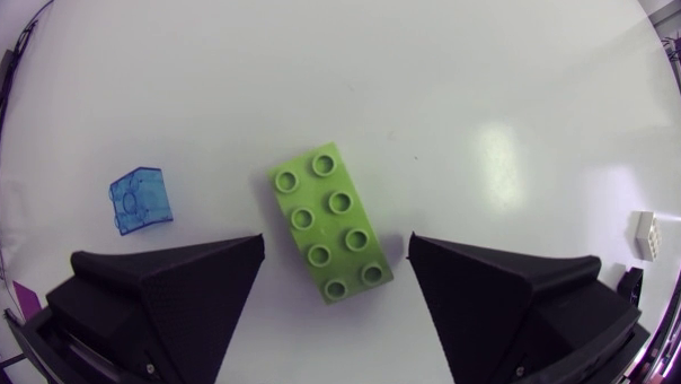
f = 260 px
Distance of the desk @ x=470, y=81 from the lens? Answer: approximately 11.8 centimetres
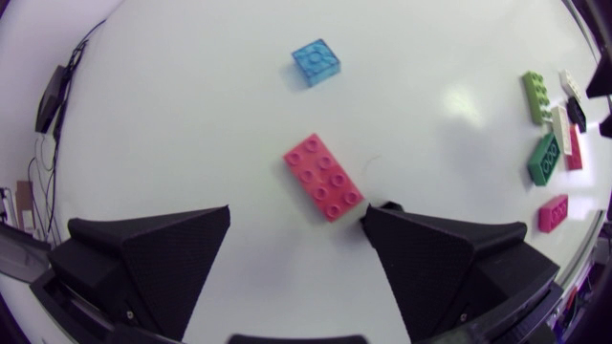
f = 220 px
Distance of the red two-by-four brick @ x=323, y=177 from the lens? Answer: approximately 15.4 centimetres
